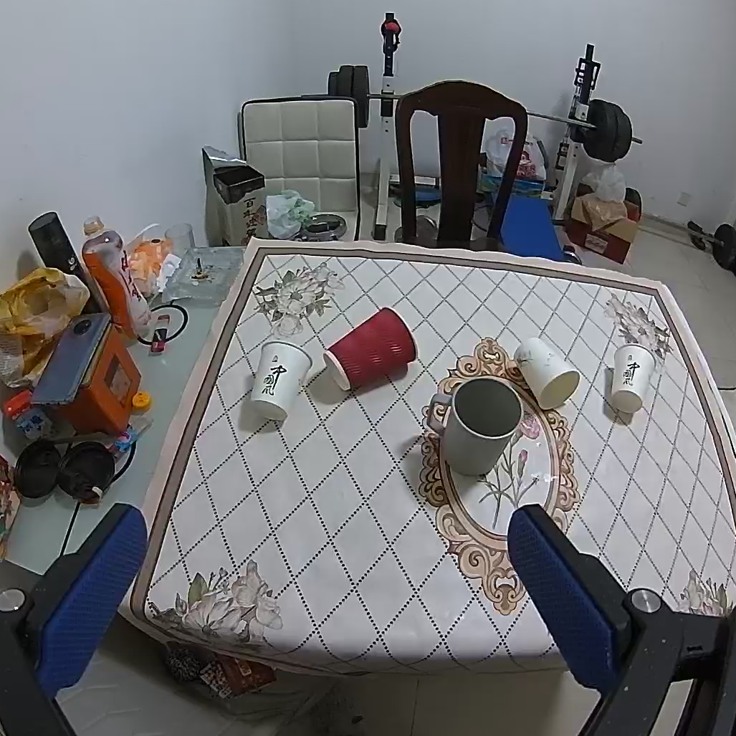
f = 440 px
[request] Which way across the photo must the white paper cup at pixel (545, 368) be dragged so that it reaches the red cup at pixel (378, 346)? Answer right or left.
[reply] Left.
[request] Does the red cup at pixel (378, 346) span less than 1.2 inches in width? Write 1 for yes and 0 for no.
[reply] 0
